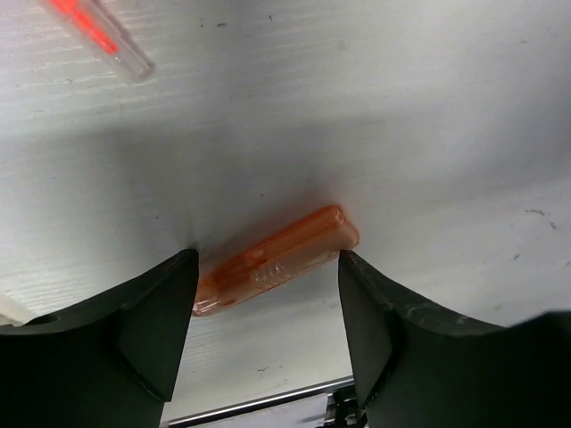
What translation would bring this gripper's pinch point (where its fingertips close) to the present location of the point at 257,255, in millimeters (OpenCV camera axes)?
(-4, 0, 1)

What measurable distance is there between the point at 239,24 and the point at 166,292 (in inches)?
3.22

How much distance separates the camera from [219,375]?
0.730ft

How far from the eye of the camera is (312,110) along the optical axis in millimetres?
118

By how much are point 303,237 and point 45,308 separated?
117 millimetres

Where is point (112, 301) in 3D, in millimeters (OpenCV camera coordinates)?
(-42, 21, 88)

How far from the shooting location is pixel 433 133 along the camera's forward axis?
135 mm

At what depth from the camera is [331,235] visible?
14.6cm

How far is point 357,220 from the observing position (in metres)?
0.157

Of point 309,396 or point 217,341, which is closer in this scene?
point 217,341

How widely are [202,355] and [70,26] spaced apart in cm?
17.2

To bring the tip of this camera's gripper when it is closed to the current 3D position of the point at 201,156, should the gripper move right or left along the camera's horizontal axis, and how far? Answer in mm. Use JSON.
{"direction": "left", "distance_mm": 21}

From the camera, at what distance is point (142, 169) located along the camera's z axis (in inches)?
4.68

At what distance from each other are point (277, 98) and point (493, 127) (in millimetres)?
91

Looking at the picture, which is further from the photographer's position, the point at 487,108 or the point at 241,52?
the point at 487,108

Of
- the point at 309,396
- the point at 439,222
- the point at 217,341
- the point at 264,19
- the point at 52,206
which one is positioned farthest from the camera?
the point at 309,396

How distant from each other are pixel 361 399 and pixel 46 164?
12.2 cm

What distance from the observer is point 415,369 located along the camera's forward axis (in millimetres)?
63

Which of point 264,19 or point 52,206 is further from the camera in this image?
point 52,206

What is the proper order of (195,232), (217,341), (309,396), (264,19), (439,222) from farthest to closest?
1. (309,396)
2. (217,341)
3. (439,222)
4. (195,232)
5. (264,19)

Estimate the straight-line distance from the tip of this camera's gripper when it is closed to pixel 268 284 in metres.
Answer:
0.013

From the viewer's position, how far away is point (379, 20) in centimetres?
10.4

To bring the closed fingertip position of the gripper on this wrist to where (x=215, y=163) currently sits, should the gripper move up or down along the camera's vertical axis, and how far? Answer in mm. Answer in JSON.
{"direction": "up", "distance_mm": 36}

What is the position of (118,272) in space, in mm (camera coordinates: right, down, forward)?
(-68, 23, 147)

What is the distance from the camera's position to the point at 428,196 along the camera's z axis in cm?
15.7

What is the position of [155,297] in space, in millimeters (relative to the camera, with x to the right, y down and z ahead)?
(-35, 23, 100)

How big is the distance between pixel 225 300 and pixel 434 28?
12.9 cm
